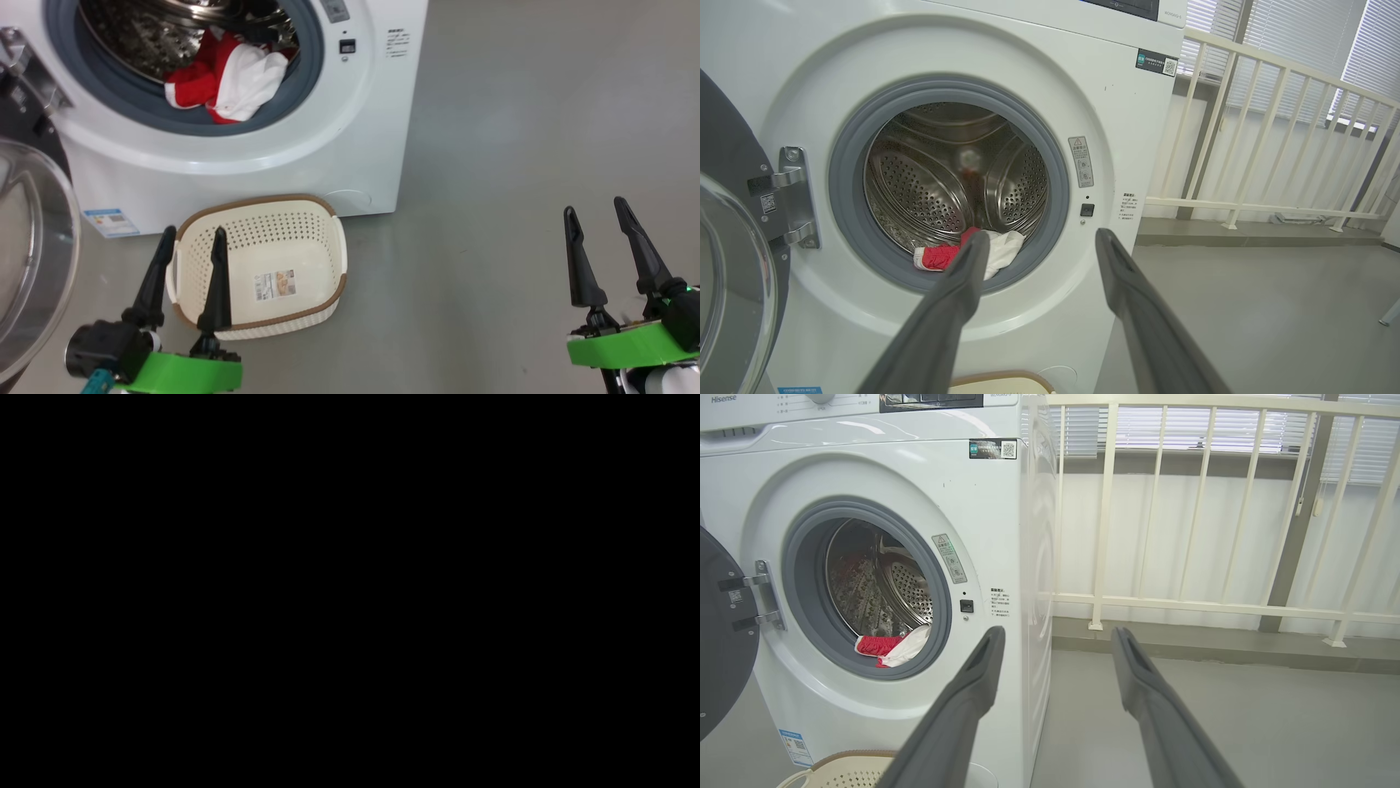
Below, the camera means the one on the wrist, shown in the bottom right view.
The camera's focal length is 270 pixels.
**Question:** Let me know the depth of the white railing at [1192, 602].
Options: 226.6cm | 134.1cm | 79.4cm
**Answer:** 134.1cm

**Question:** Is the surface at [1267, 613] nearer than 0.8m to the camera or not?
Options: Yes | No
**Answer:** No

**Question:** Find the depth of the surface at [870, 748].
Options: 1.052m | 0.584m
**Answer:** 0.584m

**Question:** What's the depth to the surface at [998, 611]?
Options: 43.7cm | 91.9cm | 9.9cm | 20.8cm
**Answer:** 43.7cm

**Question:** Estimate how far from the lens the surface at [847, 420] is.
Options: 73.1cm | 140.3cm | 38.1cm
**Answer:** 38.1cm

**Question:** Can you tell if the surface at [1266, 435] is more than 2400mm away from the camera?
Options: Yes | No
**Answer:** No

